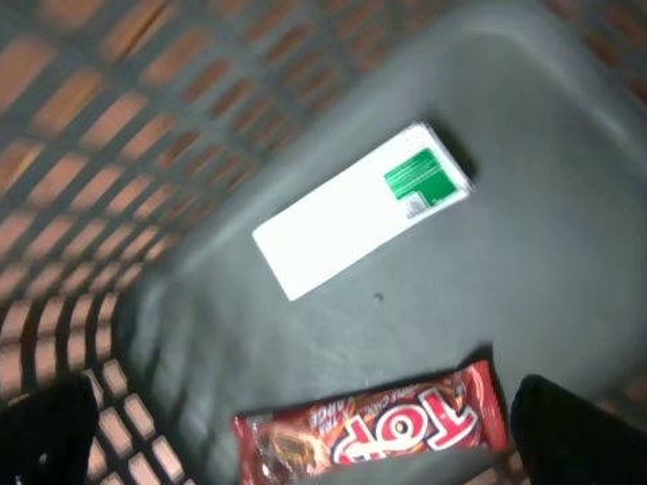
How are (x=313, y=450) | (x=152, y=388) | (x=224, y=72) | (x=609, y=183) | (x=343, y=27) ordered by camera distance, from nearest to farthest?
(x=224, y=72) → (x=343, y=27) → (x=609, y=183) → (x=313, y=450) → (x=152, y=388)

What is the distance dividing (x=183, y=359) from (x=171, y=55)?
22.4cm

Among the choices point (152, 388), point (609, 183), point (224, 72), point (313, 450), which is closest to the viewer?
point (224, 72)

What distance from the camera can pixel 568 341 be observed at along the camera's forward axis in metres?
0.258

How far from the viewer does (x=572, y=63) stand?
0.831 ft

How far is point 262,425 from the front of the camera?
29.9 cm

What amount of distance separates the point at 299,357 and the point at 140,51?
0.212 metres

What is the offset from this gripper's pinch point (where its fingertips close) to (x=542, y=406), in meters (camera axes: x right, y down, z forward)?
(0.049, -0.002, -0.007)

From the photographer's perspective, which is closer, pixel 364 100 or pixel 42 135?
pixel 42 135

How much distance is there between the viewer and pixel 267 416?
11.80 inches

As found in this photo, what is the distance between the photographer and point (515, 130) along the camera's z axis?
265mm

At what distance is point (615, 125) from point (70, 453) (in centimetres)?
29.2

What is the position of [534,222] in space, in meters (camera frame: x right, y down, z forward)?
(0.124, -0.011, 0.263)

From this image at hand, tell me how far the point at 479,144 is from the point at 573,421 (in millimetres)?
218

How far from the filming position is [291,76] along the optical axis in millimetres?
221

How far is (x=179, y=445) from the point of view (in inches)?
11.99

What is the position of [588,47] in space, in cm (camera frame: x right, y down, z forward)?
(14.4, -10.6, 24.4)

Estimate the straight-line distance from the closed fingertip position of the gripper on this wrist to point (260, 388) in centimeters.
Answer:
22.1

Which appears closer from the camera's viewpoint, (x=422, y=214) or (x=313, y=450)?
(x=422, y=214)

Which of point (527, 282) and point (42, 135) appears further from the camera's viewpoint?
point (527, 282)

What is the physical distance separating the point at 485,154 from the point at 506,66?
0.172 feet

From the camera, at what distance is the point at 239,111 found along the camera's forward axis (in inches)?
8.56

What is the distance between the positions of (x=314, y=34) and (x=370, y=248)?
0.121m

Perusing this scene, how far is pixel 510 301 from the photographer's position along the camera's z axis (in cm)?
26.6

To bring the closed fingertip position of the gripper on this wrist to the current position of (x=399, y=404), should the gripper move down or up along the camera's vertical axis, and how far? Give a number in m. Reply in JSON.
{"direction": "down", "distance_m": 0.064}

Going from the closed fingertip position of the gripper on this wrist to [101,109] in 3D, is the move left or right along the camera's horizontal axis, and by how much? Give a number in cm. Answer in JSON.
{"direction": "left", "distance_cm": 7.7}

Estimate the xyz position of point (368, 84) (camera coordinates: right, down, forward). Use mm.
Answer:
(28, -99, 275)
